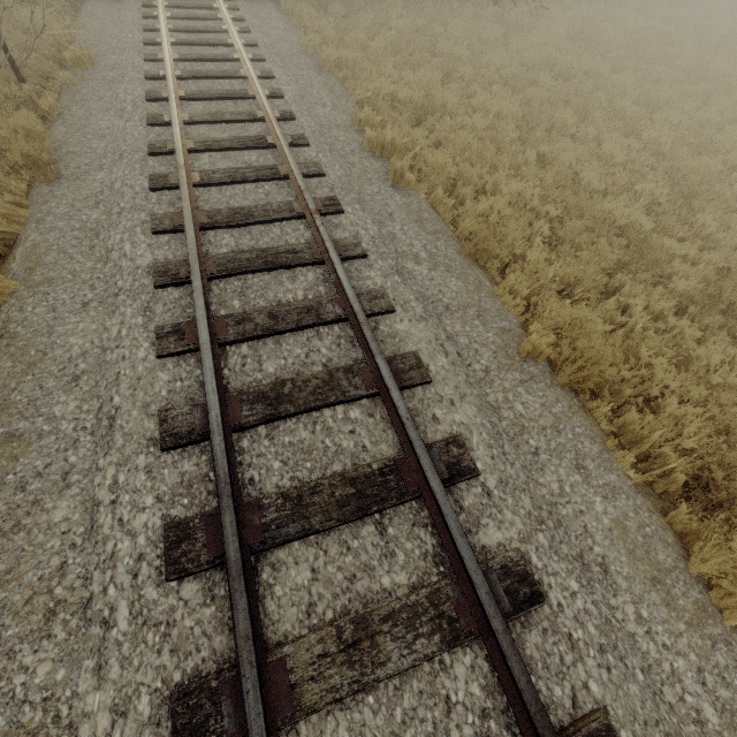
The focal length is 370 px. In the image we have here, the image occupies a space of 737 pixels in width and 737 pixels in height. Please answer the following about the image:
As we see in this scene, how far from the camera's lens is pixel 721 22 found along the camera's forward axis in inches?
687

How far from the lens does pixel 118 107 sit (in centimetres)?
668

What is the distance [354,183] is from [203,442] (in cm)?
469

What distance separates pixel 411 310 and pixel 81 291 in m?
3.75

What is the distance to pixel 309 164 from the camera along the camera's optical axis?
5.84 metres

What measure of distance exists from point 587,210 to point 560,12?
14958 millimetres

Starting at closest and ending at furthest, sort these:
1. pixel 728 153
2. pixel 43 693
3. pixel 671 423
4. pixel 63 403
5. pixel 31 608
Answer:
pixel 43 693
pixel 31 608
pixel 63 403
pixel 671 423
pixel 728 153

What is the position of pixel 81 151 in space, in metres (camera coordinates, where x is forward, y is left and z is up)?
(5.80, 4.52, 3.42)

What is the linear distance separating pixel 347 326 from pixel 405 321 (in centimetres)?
67

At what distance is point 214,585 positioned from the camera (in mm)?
2568

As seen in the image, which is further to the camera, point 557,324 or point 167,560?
point 557,324

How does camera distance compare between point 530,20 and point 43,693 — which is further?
point 530,20

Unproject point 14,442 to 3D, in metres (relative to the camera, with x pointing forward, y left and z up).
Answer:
(3.15, 3.03, -0.64)

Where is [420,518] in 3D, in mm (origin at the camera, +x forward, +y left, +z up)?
(2951, -420, -1204)

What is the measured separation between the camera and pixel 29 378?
350 centimetres

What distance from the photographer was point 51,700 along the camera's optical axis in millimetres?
2270

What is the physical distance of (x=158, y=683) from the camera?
2.25 m

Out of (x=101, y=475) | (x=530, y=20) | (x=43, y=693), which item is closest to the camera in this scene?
(x=43, y=693)

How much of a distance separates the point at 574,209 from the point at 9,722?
860 centimetres

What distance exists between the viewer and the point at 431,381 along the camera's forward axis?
3.69 metres

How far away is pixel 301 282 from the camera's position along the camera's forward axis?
14.3 ft

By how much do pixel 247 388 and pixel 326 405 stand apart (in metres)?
0.76

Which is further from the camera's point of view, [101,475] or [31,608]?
[101,475]
